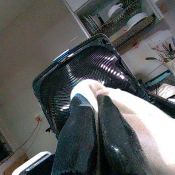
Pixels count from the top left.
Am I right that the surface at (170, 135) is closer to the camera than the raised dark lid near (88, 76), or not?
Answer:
yes
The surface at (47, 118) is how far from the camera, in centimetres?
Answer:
80.6
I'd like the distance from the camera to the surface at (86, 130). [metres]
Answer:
0.063
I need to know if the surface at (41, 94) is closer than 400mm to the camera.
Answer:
no
